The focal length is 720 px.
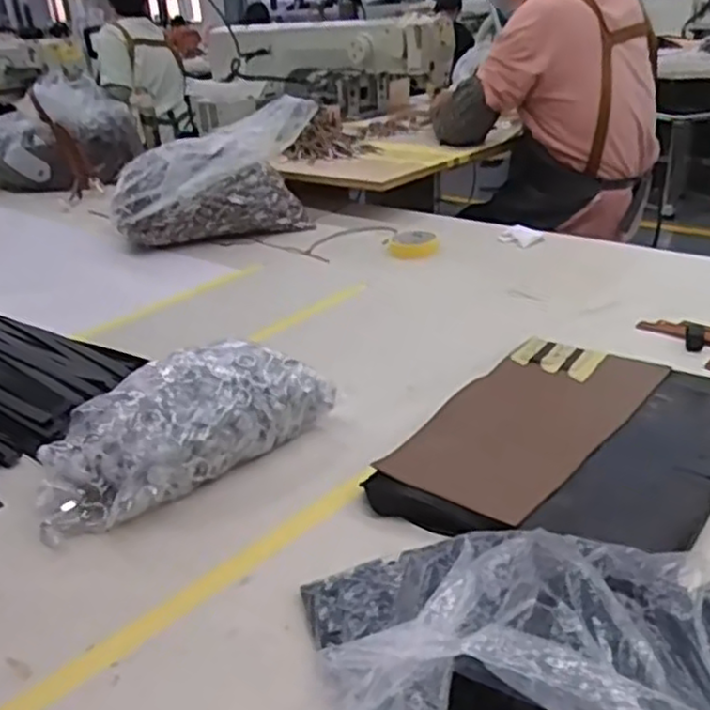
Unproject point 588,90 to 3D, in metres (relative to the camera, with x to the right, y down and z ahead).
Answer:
(0.513, -0.581, 1.591)

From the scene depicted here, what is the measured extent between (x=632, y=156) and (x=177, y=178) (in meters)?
1.053

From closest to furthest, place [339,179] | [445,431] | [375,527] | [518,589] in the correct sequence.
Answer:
[518,589], [375,527], [445,431], [339,179]

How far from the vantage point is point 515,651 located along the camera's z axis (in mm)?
350

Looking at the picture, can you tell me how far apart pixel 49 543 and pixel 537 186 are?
1.480 m

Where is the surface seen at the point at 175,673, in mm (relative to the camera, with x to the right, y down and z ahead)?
(-125, 221, 502)

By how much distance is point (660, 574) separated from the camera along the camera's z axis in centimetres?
48.8

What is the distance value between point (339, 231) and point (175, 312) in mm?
416

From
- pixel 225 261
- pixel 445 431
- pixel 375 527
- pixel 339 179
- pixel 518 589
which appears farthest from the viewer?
pixel 339 179

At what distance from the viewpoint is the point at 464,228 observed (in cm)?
133.3

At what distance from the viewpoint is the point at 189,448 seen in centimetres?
65.9

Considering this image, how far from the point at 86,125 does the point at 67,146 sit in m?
0.076

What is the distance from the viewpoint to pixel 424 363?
91.5 centimetres

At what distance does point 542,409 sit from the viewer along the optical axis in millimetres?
768

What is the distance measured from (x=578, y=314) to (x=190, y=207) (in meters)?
0.719

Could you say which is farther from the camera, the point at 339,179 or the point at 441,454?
the point at 339,179

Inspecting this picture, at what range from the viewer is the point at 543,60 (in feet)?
5.129

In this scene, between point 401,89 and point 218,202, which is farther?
point 401,89

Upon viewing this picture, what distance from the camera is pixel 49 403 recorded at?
80.9 centimetres

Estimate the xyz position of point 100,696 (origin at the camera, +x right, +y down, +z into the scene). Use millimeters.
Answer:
(-169, 227, 481)

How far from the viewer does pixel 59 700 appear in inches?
19.00

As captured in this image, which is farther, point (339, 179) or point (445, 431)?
point (339, 179)

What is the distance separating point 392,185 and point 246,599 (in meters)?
1.051
